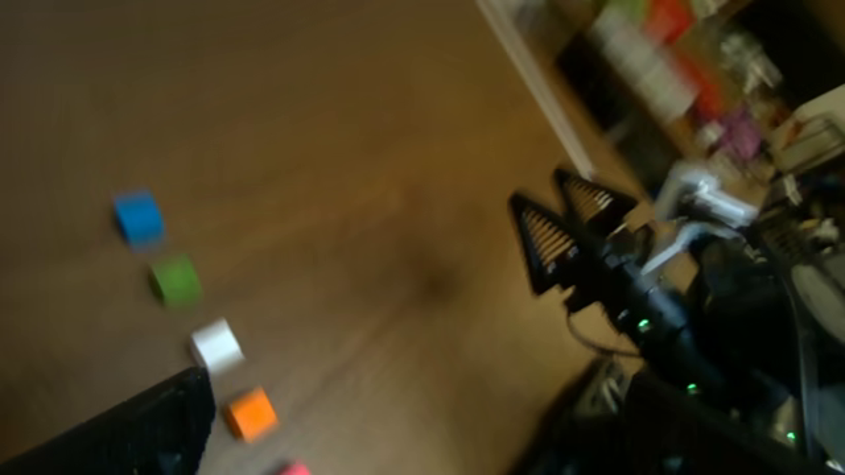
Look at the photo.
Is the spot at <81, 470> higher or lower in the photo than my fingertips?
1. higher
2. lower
2. lower
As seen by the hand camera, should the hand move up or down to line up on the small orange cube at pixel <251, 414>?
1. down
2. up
1. down
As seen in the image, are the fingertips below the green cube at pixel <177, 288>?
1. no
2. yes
2. yes
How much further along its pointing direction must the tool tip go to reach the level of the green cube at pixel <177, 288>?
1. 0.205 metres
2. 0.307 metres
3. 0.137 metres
1. 0.205 metres
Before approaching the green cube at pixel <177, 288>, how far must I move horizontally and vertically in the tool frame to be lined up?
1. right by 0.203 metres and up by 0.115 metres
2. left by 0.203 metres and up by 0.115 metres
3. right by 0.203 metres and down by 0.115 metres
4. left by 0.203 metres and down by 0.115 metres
4. left by 0.203 metres and down by 0.115 metres
